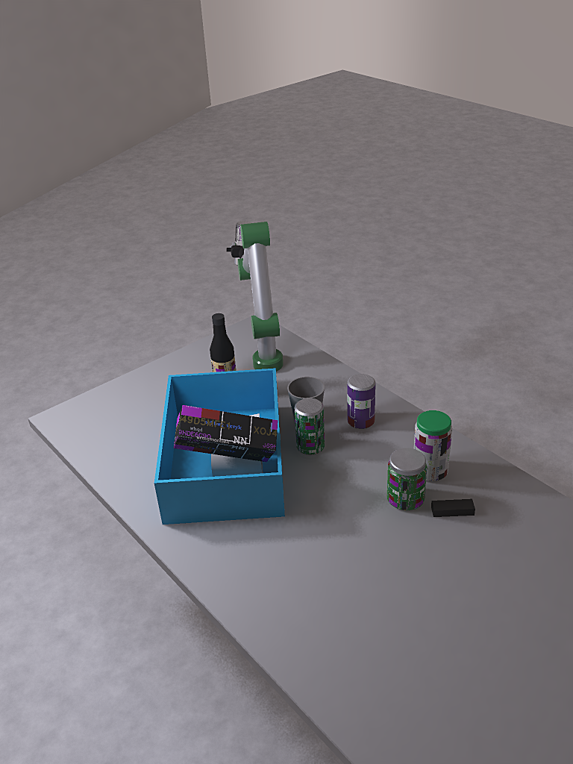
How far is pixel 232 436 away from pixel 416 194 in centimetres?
366.6

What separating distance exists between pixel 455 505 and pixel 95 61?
4.730 m

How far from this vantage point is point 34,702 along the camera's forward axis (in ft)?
7.174

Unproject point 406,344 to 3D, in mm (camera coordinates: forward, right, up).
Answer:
(3555, 544, 170)

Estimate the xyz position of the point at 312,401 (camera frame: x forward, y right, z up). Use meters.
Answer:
(1.789, 0.059, -0.043)

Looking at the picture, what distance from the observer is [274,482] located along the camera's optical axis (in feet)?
5.280

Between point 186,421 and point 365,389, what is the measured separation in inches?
17.54

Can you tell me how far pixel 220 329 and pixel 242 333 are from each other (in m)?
0.361

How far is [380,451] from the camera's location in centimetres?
182.2

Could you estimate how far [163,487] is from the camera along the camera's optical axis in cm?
160.4

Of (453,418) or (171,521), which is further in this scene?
(453,418)

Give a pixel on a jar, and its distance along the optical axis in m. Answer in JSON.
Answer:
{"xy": [406, 479], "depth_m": 1.606}

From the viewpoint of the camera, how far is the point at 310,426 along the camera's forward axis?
1.769 metres

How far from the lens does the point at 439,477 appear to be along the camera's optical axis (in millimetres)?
1722

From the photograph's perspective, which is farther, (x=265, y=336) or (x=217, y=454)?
(x=265, y=336)

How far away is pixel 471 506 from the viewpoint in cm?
163.9

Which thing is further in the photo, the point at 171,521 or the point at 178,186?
the point at 178,186

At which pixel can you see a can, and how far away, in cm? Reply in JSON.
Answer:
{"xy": [361, 401], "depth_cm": 183.7}

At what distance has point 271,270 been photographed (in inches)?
165.12
